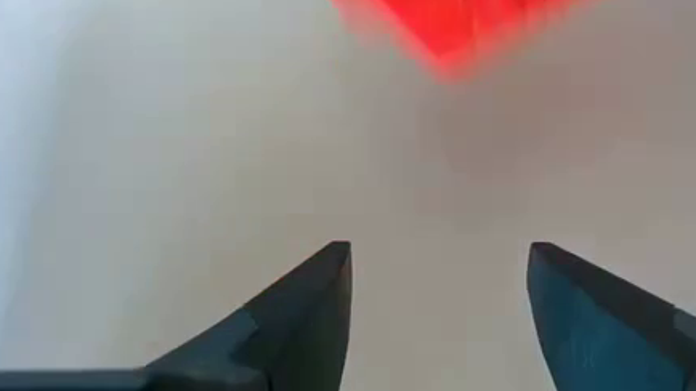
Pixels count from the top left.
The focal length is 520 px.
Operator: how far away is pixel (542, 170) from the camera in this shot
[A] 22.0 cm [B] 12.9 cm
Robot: [A]
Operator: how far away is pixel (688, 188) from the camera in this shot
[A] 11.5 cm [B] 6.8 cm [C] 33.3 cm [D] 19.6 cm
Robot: [D]
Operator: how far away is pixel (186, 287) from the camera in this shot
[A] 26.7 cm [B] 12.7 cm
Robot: [A]
